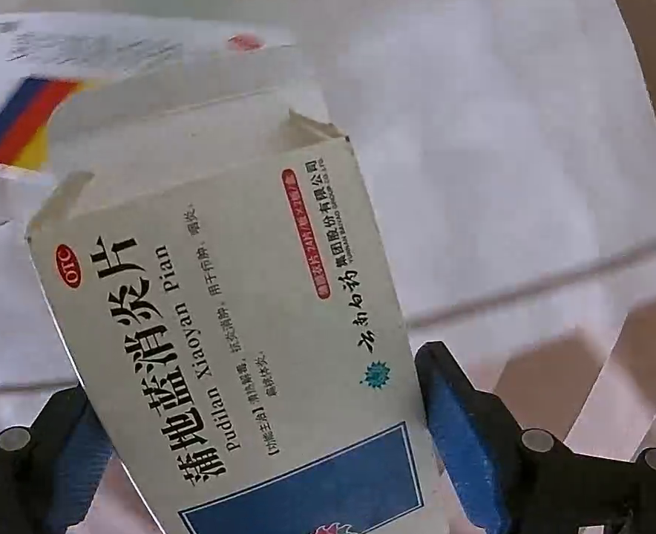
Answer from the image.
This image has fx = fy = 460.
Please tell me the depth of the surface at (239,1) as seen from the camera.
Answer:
234 millimetres
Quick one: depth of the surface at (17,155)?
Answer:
233 millimetres
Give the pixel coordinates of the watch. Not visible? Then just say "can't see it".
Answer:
can't see it
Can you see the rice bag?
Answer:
no
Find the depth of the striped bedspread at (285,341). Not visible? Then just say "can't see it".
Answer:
can't see it
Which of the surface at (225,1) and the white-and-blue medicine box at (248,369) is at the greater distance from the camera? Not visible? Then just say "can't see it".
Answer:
the surface at (225,1)
